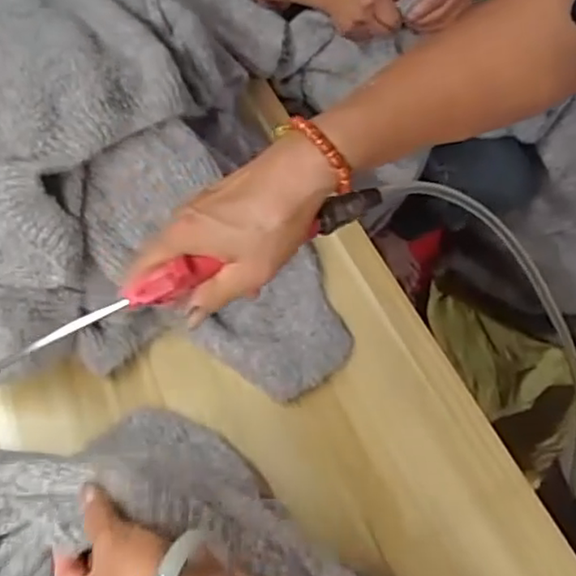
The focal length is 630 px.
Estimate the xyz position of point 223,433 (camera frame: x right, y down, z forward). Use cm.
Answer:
(-6.2, 12.7, 59.7)

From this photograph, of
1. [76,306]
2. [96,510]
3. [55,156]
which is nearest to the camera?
[96,510]

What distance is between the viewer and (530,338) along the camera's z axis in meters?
1.34

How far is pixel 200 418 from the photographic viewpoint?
60.1 centimetres

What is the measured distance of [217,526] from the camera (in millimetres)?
452

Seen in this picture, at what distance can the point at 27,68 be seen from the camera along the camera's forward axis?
0.53 m

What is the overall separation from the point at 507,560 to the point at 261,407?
23.1cm

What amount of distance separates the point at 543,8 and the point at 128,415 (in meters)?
0.47

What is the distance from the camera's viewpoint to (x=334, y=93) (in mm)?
859

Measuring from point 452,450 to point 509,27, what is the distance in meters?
0.37

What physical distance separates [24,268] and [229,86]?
310 millimetres

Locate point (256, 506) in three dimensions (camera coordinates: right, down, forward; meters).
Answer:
(-0.026, 0.157, 0.495)

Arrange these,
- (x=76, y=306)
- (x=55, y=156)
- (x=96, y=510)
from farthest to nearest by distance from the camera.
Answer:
(x=76, y=306) > (x=55, y=156) > (x=96, y=510)

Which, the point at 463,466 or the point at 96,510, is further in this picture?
the point at 463,466

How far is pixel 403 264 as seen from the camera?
1.28 metres

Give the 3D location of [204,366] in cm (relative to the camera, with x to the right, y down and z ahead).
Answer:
(-8.4, 7.2, 63.1)

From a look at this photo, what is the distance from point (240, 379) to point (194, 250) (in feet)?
0.89

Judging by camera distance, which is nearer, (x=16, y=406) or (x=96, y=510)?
(x=96, y=510)

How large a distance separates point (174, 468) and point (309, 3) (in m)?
0.58

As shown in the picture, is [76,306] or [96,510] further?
[76,306]

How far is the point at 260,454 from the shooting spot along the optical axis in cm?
58.5

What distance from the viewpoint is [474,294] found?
133.2cm

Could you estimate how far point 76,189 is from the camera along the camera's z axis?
53.0cm
